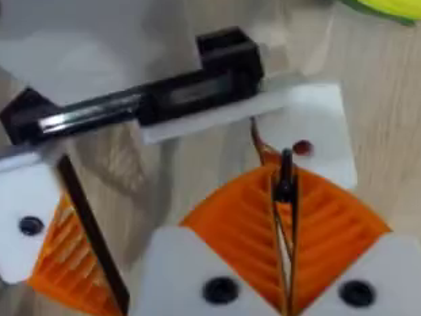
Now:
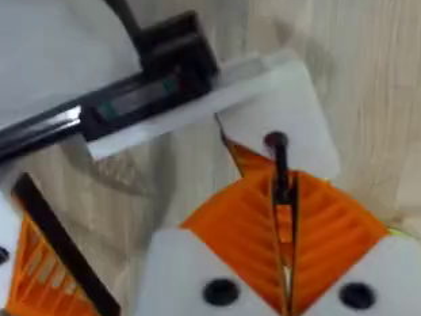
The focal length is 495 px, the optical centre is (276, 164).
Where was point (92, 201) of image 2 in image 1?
[97, 202]
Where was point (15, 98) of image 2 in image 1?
[96, 76]
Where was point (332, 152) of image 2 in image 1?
[351, 165]
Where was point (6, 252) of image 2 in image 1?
[41, 224]
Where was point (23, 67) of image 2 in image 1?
[117, 47]
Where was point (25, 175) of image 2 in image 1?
[65, 156]
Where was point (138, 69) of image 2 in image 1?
[199, 67]
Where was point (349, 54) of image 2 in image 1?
[358, 90]
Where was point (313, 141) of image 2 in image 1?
[336, 153]
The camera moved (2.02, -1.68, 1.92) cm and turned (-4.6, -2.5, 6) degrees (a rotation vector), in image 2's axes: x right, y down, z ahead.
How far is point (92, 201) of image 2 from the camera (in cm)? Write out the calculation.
Same point in image 1: (97, 202)
Lens distortion: small
Without the rotation = (97, 202) rotated by (4.6, 2.5, -6) degrees = (125, 179)
Shift in x = 125 - 92 = 33 px
Pixels from centre = 125 - 276 = -151 px
Depth = (focal length * move right - pixels from centre * move ahead) / shift = (495 * 2.02 - (-151) * 1.92) / 33 = (999.9 - (-289.92)) / 33 = 1289.82 / 33 = 39.1 cm
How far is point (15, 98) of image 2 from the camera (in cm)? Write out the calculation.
Same point in image 1: (96, 76)
Lens distortion: small
Without the rotation = (96, 76) rotated by (4.6, 2.5, -6) degrees = (107, 54)
Shift in x = 107 - 15 = 92 px
Pixels from centre = 107 - 276 = -169 px
Depth = (focal length * move right - pixels from centre * move ahead) / shift = (495 * 2.02 - (-169) * 1.92) / 92 = (999.9 - (-324.48)) / 92 = 1324.38 / 92 = 14.4 cm
